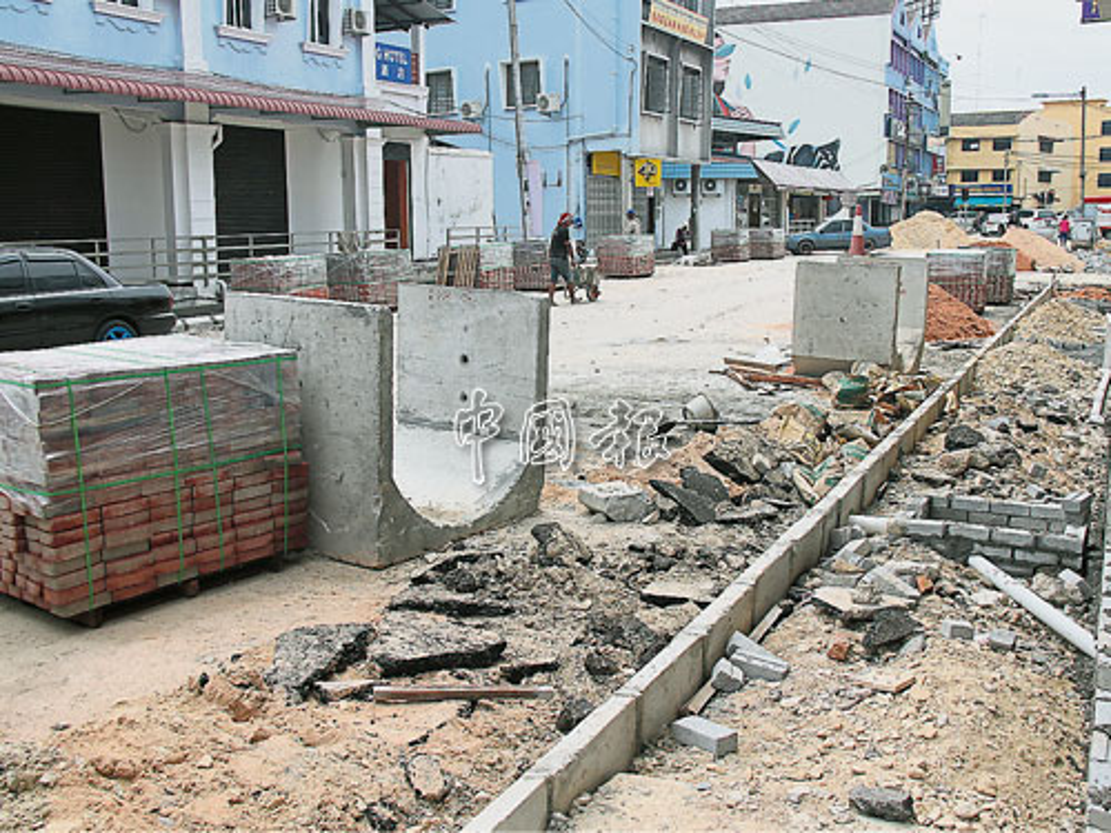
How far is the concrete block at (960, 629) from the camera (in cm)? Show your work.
Edges: (941, 628), (975, 631)
Physical span ≈ 16.6 cm
Span in pixels = sqrt((975 - 941)^2 + (631 - 628)^2) = 34 px
Focal length ≈ 1110 px
Depth = focal length * physical span / span in pixels = 1110 * 16.6 / 34 = 541.9 cm
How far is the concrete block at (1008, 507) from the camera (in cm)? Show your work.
Edges: (991, 506), (1031, 510)
Physical span ≈ 25.9 cm
Span in pixels = sqrt((1031 - 991)^2 + (510 - 506)^2) = 40 px
Depth = focal length * physical span / span in pixels = 1110 * 25.9 / 40 = 718.7 cm
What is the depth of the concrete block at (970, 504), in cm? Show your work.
Edges: (952, 502), (989, 505)
Physical span ≈ 25.1 cm
Span in pixels = sqrt((989 - 952)^2 + (505 - 502)^2) = 37 px
Depth = focal length * physical span / span in pixels = 1110 * 25.1 / 37 = 753.0 cm
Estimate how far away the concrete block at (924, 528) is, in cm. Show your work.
Edges: (907, 527), (945, 529)
Physical span ≈ 24.4 cm
Span in pixels = sqrt((945 - 907)^2 + (529 - 527)^2) = 38 px
Depth = focal length * physical span / span in pixels = 1110 * 24.4 / 38 = 712.7 cm
